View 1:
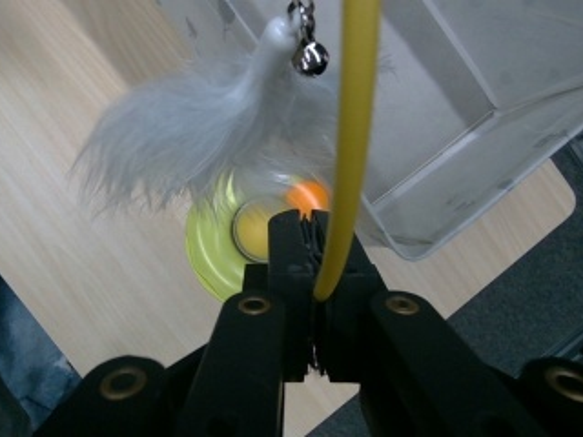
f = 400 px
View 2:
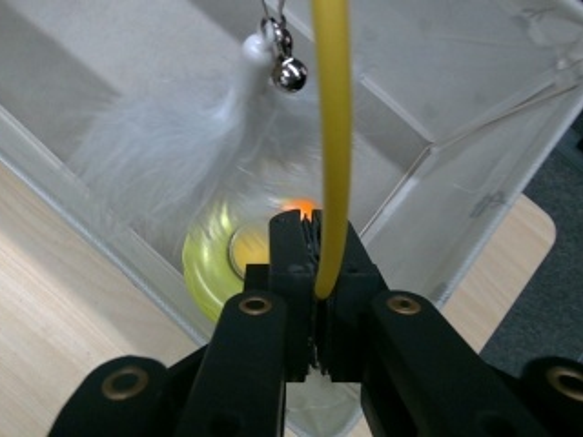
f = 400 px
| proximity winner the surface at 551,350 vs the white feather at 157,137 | the white feather at 157,137 |
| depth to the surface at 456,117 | 36 cm |
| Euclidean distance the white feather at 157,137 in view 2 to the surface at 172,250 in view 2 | 11 cm |
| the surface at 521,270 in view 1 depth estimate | 120 cm |
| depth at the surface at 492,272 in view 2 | 41 cm |
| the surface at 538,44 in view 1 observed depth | 40 cm |
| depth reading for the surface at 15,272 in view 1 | 41 cm |
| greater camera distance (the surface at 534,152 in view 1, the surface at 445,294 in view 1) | the surface at 445,294 in view 1 |
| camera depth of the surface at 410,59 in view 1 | 48 cm |
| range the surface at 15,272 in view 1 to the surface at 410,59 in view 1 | 51 cm |
